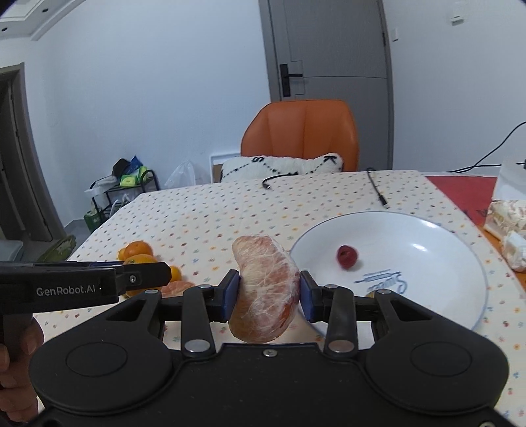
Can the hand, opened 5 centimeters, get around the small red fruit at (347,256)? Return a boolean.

True

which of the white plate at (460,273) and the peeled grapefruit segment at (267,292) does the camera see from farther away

The white plate, by depth.

